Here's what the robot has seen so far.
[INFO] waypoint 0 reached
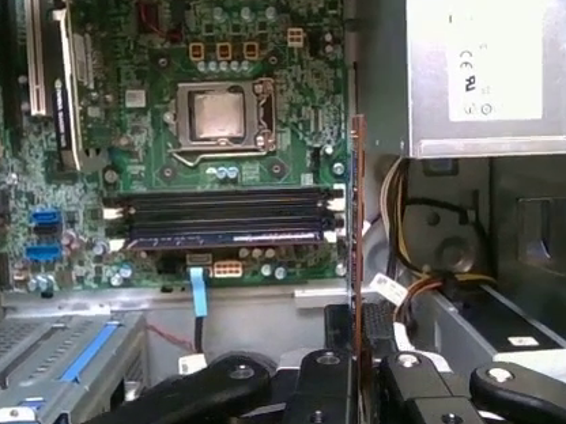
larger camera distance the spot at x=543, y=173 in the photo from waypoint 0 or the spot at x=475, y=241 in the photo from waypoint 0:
The spot at x=475, y=241 in the photo from waypoint 0.
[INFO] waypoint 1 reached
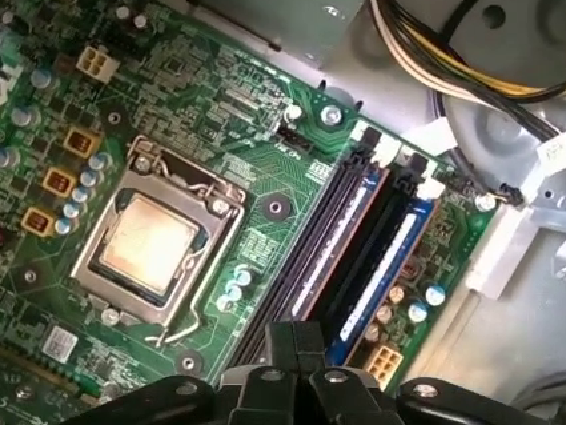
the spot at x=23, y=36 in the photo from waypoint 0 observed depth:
36 cm.
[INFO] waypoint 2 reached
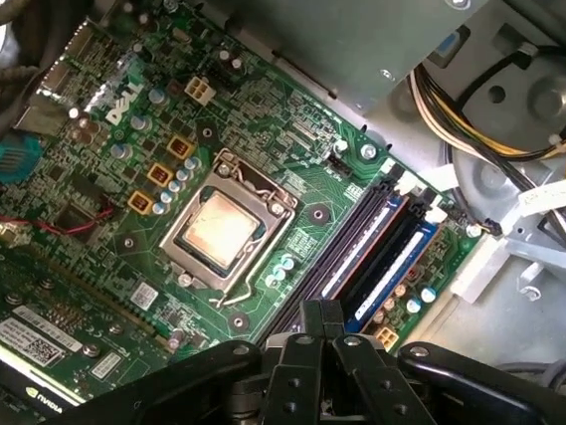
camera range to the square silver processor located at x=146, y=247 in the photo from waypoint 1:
21 cm.
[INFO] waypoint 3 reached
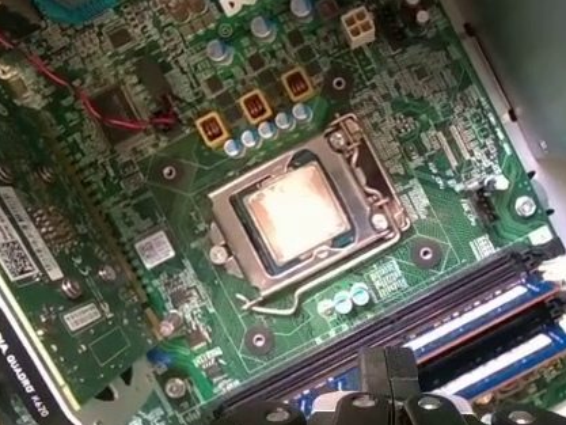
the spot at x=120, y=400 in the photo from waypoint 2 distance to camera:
9 cm.
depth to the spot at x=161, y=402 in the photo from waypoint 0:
10 cm.
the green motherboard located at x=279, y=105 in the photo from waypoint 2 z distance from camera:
21 cm.
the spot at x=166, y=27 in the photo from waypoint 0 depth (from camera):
36 cm.
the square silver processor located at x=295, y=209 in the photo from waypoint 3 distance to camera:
21 cm.
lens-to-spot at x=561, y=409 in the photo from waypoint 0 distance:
9 cm.
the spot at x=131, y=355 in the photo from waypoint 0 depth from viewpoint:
36 cm.
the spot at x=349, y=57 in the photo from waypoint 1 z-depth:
22 cm.
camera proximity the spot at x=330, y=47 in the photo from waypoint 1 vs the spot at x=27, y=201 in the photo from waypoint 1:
The spot at x=330, y=47 in the photo from waypoint 1.
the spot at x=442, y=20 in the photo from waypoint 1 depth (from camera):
22 cm.
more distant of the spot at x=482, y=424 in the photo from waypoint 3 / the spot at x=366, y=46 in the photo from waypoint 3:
The spot at x=366, y=46 in the photo from waypoint 3.
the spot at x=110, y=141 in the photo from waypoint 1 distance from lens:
21 cm.
